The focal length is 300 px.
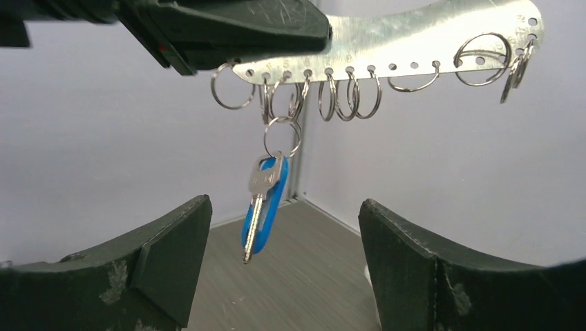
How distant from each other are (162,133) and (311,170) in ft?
1.523

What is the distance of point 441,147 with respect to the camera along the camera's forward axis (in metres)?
0.633

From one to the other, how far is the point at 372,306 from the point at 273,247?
0.256m

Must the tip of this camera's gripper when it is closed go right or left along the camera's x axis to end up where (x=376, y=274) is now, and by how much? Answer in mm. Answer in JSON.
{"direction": "right", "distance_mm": 38}

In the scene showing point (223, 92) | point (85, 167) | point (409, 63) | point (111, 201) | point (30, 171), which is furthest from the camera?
point (223, 92)

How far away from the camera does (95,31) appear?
0.549 m

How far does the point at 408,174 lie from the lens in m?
0.702

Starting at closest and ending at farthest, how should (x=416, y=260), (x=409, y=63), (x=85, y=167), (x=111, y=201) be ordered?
(x=416, y=260), (x=409, y=63), (x=85, y=167), (x=111, y=201)

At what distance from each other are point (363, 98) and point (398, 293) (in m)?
0.724

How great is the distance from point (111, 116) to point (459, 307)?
0.697 metres

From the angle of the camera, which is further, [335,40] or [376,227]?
[335,40]

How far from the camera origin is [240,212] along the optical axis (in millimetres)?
914

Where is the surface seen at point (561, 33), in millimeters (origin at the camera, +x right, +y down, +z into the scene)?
(427, -214, 465)

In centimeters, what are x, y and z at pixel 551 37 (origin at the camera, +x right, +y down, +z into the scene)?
(42.1, -21.2, 47.5)

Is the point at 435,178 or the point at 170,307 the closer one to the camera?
the point at 170,307

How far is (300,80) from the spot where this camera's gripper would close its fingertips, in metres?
0.064

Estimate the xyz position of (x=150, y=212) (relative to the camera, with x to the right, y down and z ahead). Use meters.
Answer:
(-0.345, 0.108, 0.740)

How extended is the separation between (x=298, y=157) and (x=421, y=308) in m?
0.898

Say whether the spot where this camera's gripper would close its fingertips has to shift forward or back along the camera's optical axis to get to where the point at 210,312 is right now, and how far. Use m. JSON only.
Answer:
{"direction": "forward", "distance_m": 0.376}

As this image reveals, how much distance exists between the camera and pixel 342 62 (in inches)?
5.75

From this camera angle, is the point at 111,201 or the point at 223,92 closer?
the point at 111,201

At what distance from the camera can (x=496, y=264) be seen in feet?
0.220

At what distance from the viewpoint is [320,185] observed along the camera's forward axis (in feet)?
3.080

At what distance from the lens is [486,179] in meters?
0.576

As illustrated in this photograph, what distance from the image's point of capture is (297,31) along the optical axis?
139mm

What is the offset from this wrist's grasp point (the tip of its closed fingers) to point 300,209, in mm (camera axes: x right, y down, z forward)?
(36, 103, 756)

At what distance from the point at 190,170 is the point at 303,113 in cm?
37.7
